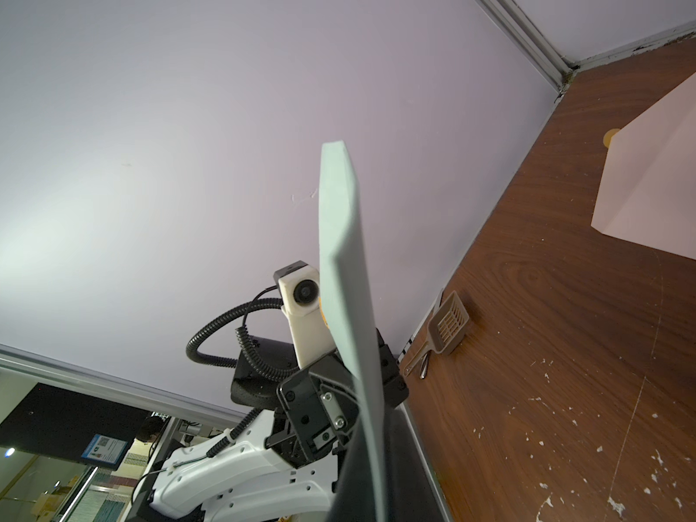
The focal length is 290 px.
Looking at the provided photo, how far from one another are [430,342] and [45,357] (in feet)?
2.61

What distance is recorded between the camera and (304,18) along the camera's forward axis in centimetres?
53.6

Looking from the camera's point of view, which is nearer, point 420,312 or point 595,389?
point 595,389

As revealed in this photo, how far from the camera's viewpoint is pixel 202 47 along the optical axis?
525mm

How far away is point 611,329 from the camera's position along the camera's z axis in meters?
0.34

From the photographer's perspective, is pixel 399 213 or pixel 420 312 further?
pixel 420 312

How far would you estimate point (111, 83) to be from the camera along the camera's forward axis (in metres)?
0.52

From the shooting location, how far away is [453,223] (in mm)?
658

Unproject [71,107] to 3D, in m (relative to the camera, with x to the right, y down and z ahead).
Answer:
(-0.463, -0.241, 0.525)

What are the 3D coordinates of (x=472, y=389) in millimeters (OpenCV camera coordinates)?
(216, 207, 487)

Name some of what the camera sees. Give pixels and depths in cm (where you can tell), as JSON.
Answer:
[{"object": "small scoop", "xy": [446, 330], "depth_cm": 59.5}, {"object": "envelope", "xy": [342, 253]}]

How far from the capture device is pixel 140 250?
605mm

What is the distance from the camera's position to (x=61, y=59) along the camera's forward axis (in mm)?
506

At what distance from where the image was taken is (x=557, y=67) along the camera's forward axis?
0.59 m

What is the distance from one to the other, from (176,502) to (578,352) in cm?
53.7

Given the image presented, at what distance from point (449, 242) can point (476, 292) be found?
13.4 cm

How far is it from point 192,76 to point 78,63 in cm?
17.0

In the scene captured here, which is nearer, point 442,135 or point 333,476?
point 333,476
